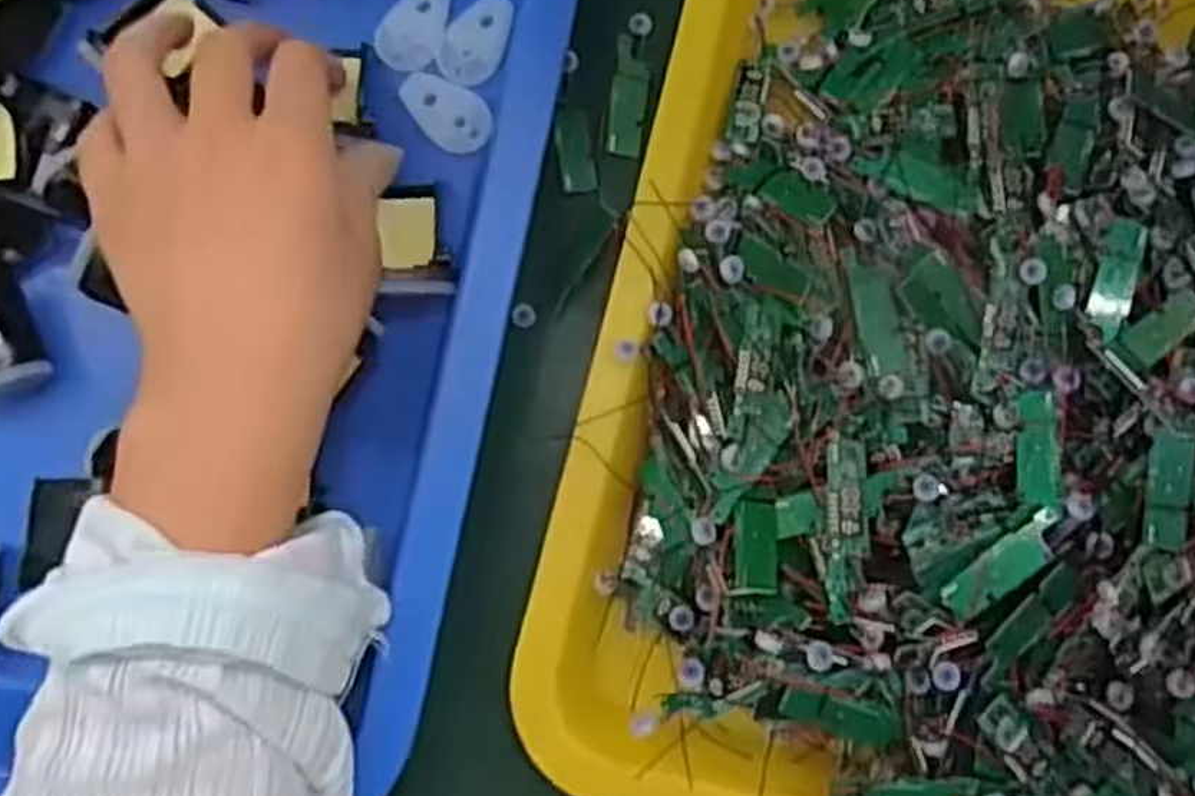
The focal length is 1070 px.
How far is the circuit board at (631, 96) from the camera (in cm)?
38.8
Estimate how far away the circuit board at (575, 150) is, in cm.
38.7
